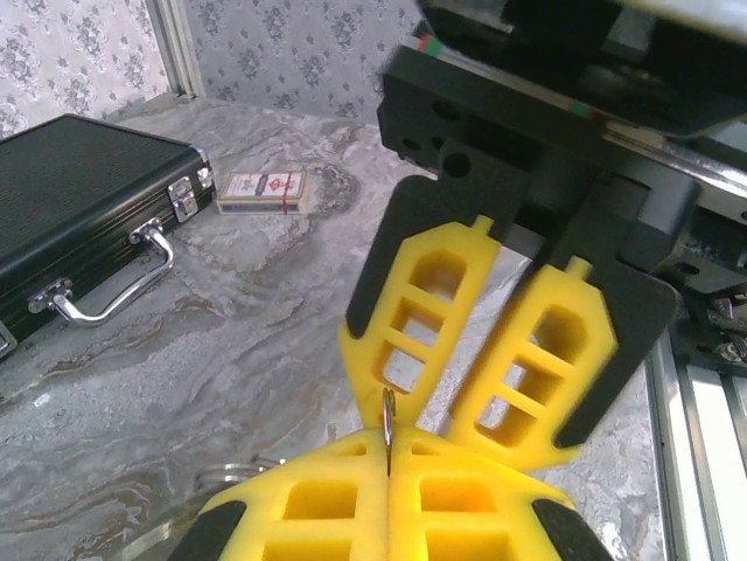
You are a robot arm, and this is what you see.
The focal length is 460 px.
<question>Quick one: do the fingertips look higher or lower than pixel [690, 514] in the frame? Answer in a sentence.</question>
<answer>The fingertips are higher in the frame.</answer>
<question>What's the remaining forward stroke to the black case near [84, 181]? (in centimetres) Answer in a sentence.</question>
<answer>Depth-wise, along the approach, the black case near [84, 181] lies in front of the fingers by 33.0 cm.</answer>
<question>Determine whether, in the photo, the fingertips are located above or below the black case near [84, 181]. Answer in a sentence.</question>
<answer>In the photo, the fingertips are below the black case near [84, 181].</answer>
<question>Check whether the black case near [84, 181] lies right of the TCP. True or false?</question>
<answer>false</answer>
